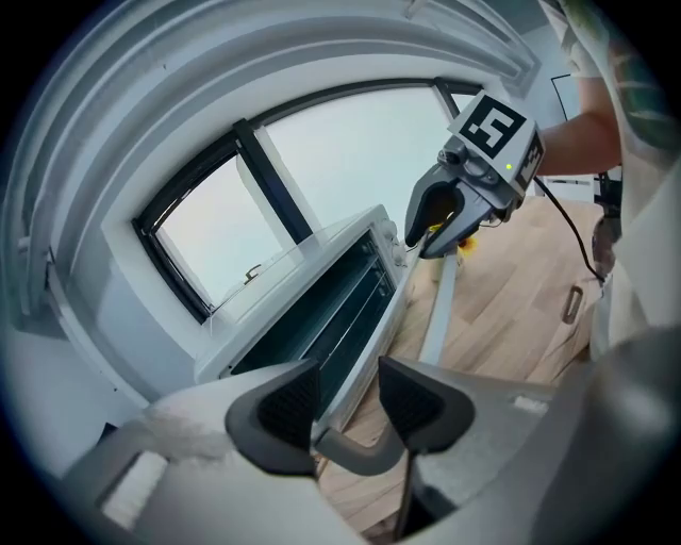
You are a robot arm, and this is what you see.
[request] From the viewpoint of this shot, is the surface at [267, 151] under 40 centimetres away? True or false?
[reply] False.
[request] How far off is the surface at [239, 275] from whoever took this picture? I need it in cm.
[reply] Close to 95.3 centimetres.
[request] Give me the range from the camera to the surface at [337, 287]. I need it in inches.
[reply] I'd say 12.3 inches.
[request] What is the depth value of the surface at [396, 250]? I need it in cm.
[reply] 35.1 centimetres or so.
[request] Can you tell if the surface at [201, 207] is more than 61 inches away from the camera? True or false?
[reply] False.
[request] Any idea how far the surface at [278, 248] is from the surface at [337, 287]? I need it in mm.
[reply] 797 millimetres or so.
